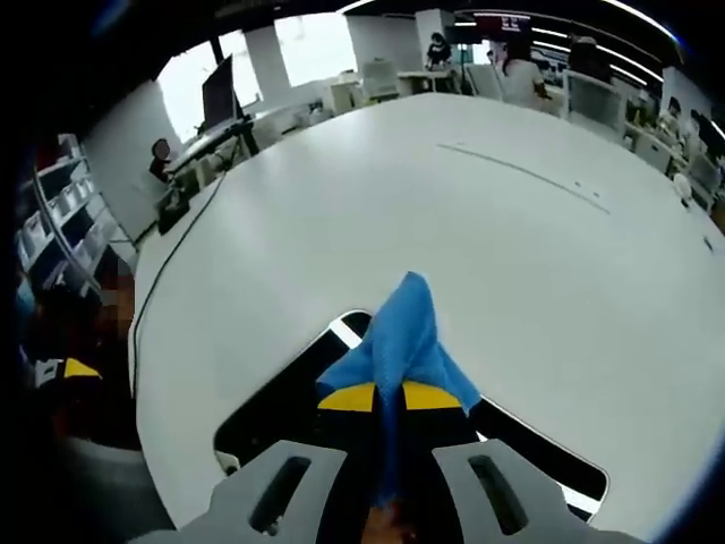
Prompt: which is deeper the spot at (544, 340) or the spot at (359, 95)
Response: The spot at (359, 95).

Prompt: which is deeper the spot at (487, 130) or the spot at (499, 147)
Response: The spot at (487, 130).

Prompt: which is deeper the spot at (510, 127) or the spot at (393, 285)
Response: The spot at (510, 127).

